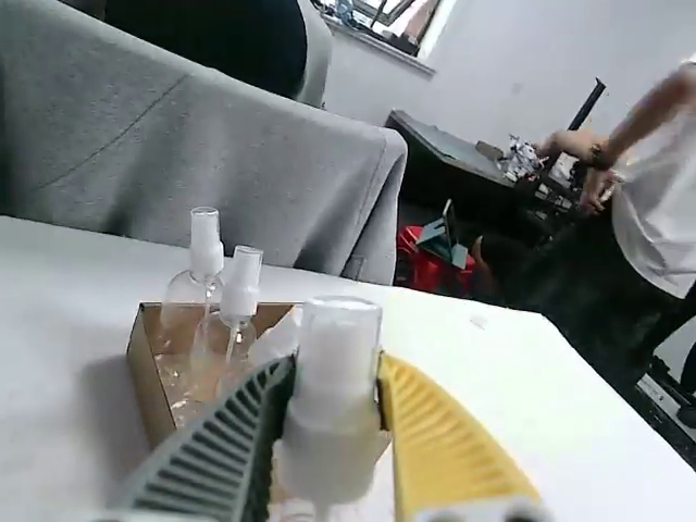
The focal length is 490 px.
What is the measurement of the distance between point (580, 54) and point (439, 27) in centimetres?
79.6

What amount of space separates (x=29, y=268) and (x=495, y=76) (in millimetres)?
2469

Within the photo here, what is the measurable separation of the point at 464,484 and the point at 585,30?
9.541ft

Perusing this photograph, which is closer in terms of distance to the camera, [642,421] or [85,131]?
[85,131]

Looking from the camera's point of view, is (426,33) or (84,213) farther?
(426,33)

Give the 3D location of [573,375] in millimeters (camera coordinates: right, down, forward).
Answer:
(320, 161, 703)

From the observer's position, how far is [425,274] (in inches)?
64.30

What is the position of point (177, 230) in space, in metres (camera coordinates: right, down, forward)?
(-0.181, -0.035, 0.518)

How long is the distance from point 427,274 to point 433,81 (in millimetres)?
1227

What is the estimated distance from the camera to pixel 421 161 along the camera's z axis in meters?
2.094

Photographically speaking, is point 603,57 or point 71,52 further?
point 603,57

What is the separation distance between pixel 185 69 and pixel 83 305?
226 millimetres

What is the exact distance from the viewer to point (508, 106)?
2573 millimetres

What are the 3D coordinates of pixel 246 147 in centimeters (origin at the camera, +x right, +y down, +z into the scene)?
(-10.3, -11.5, 48.9)

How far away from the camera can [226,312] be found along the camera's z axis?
12.44 inches

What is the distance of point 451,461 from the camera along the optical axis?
3.44 inches

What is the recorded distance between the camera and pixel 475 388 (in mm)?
567

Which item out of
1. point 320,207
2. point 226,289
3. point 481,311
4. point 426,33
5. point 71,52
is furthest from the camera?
point 426,33

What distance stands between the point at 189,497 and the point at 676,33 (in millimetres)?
3263

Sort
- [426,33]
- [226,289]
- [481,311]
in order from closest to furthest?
[226,289], [481,311], [426,33]

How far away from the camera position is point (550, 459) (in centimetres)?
51.0

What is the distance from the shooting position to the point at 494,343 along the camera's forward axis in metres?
0.690

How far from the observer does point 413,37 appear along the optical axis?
90.22 inches
